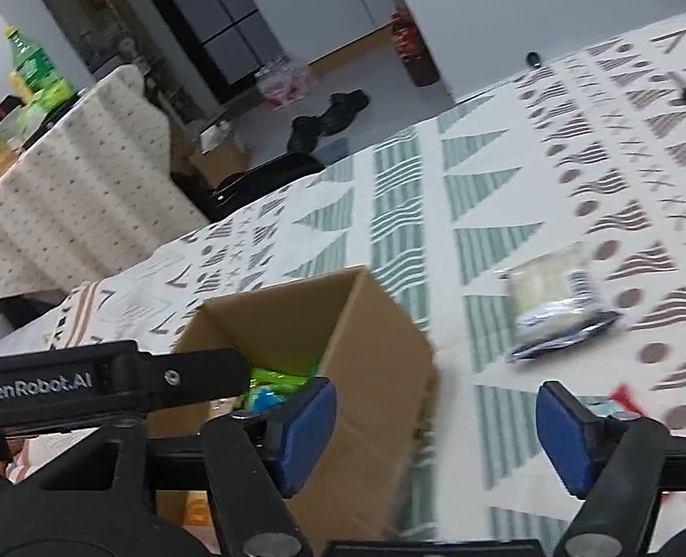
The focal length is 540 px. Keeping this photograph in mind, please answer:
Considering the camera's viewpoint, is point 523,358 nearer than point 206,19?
Yes

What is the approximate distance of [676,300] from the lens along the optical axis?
284mm

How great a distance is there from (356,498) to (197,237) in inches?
23.22

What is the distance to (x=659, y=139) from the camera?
1.265 ft

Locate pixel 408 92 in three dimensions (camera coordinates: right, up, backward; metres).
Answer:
(0.239, 0.709, -1.993)

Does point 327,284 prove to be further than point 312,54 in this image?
No

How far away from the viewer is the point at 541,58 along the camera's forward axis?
144.3 cm

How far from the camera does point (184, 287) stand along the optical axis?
0.706 meters

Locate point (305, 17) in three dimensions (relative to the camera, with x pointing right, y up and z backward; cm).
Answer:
(-23.0, 132.7, -258.5)

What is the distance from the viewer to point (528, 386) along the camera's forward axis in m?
0.307

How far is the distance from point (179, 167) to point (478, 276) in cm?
194.8

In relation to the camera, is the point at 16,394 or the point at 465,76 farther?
the point at 465,76

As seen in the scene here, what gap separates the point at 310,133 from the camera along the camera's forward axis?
2.057 metres

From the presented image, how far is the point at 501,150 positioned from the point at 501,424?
299mm

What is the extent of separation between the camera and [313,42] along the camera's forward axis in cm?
267.5

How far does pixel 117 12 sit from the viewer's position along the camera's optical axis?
2.971 m

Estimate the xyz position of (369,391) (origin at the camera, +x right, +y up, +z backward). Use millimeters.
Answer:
(13, -58, -276)

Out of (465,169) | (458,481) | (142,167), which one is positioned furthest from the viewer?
(142,167)

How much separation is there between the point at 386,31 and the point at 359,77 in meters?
0.408

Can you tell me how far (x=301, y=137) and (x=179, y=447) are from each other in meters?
2.027

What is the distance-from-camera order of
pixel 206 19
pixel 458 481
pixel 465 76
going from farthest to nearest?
pixel 206 19, pixel 465 76, pixel 458 481

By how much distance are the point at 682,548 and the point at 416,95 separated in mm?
2015

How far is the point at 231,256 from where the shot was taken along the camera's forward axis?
2.225 ft
